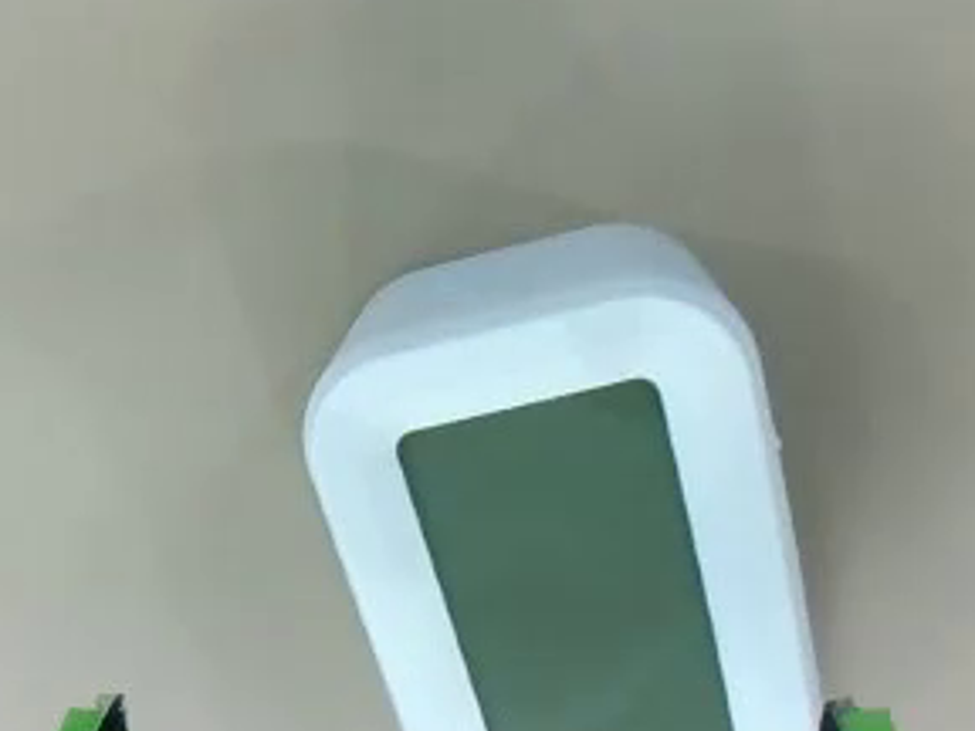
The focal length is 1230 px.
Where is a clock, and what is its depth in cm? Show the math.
Location: (573, 590)
Edges: (380, 662), (795, 561)
Size in pixels = sqrt((795 - 380)^2 + (662 - 561)^2) = 427 px
True size: about 6.9 cm
Distance = focal length * true size / size in pixels = 1230 * 6.9 / 427 = 19.9 cm
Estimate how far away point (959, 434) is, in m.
0.221
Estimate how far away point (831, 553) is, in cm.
23.3
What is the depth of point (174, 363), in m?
0.234
